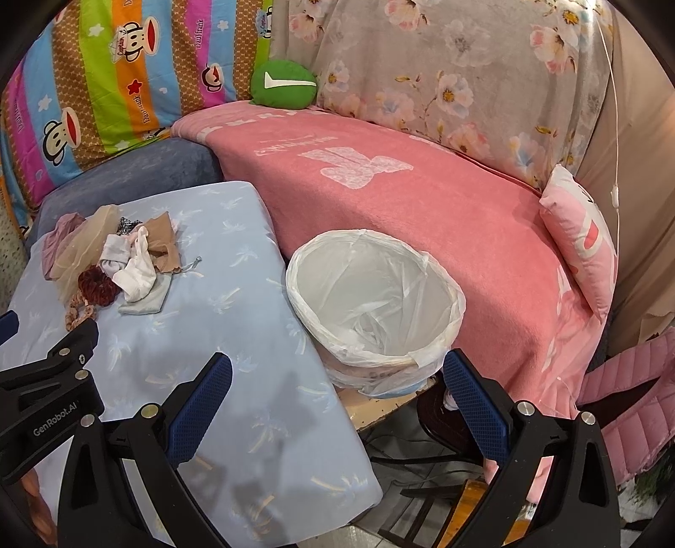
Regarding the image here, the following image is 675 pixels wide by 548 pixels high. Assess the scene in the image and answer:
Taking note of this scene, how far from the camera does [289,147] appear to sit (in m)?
0.636

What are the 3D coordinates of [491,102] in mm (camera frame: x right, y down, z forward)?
(535, -638, 634)

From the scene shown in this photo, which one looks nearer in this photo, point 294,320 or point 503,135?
point 294,320

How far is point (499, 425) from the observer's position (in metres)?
0.062

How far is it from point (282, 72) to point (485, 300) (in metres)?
1.363

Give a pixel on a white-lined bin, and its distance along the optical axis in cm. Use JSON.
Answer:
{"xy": [375, 308], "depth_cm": 54.1}

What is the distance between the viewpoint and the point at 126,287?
27.4cm

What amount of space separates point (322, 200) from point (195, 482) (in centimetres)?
51.1

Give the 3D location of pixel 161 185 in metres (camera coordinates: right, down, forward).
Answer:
(-0.581, -0.322, 0.670)

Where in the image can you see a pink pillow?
(586,240)

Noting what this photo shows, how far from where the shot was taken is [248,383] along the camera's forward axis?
0.836 feet

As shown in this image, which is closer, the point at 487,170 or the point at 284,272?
the point at 284,272

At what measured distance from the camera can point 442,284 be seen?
39.4 cm

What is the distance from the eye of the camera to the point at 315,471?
0.202 meters

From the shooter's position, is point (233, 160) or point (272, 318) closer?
point (272, 318)

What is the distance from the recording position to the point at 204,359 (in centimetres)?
26.3

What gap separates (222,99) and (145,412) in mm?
1395

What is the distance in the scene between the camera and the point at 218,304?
0.318 metres

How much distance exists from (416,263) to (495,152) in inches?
27.79

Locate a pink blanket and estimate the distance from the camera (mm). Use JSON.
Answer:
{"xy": [421, 190], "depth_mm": 557}
